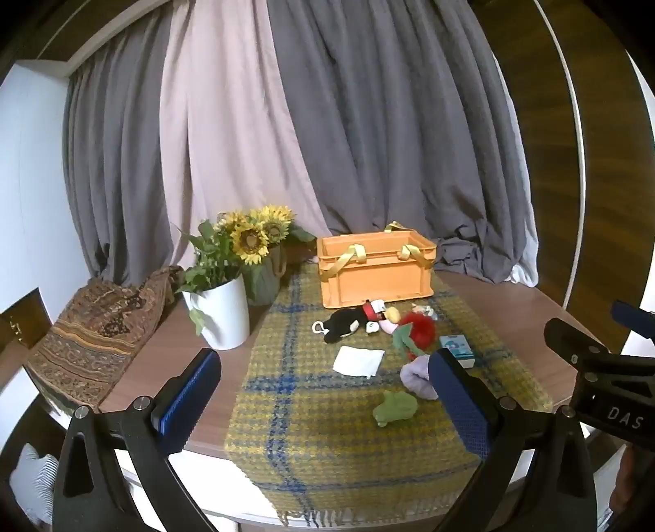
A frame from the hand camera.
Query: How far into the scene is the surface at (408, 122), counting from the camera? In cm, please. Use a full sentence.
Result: Relative to the camera, the surface at (408, 122) sits at a depth of 62.4 cm.
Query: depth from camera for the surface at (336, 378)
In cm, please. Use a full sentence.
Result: The camera is separated from the surface at (336, 378) by 40.0 cm.
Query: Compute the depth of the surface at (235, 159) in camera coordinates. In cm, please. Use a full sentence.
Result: The estimated depth of the surface at (235, 159) from the camera is 68.0 cm.
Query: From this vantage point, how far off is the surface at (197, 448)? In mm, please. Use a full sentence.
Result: Relative to the camera, the surface at (197, 448) sits at a depth of 276 mm.
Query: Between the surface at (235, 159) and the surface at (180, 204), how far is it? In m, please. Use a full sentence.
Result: In the real scene, the surface at (180, 204) and the surface at (235, 159) are separated by 0.241 m, point to point.
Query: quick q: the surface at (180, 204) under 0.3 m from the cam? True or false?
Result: False
